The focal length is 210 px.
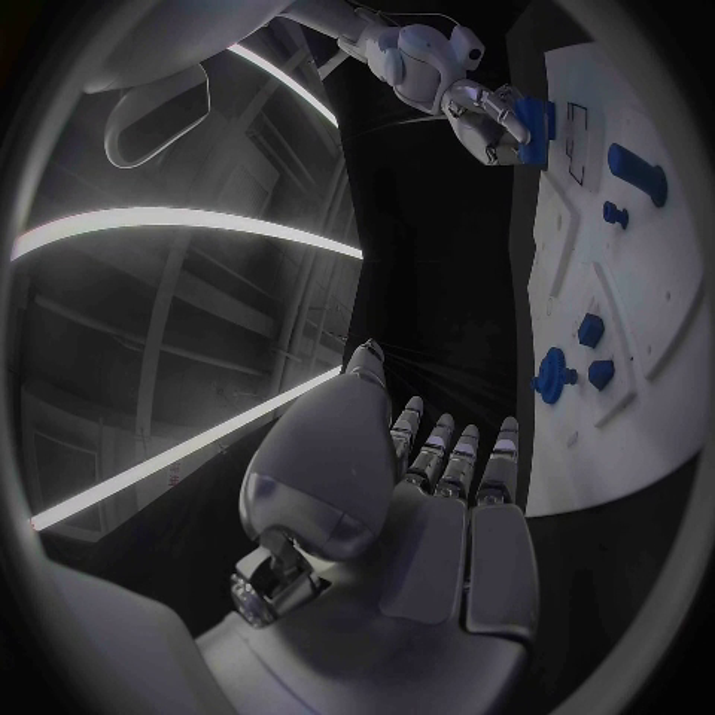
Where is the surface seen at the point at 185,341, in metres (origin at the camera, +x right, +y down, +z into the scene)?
(-1.782, -0.137, 1.614)

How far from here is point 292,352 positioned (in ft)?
7.358

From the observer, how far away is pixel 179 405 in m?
1.663

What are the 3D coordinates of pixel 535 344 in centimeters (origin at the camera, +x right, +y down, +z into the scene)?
(30.3, -1.9, 27.3)

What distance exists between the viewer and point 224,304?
1823 millimetres

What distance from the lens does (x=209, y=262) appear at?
1.634 metres

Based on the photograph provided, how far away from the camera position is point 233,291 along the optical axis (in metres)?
1.906

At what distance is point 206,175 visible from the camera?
1392 mm

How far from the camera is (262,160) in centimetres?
182.4

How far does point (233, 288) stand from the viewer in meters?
1.902

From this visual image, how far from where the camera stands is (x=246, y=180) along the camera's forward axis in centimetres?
176.2
